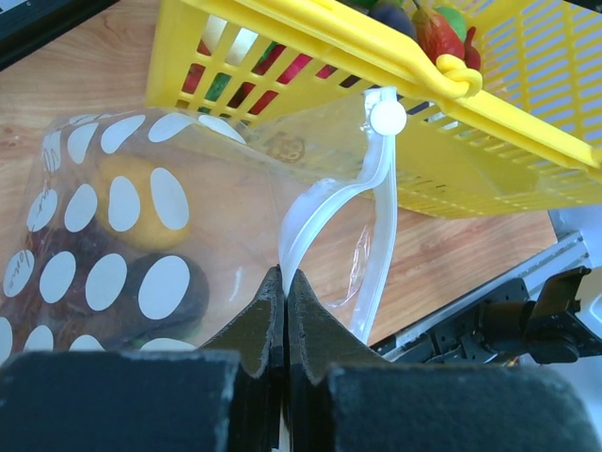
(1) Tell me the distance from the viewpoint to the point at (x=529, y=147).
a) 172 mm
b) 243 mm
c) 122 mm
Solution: b)
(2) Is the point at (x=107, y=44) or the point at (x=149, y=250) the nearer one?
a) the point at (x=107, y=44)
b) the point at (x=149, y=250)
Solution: b)
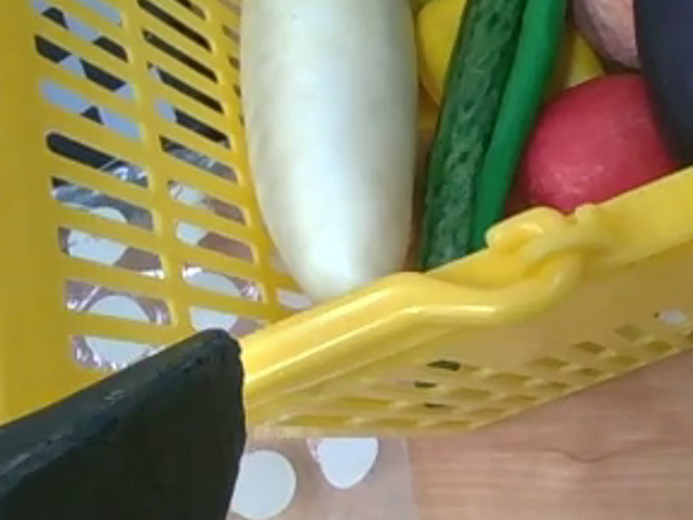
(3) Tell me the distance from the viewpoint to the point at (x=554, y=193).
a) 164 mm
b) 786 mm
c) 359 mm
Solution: c)
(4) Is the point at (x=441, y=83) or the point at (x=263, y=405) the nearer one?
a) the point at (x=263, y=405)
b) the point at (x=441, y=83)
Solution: a)
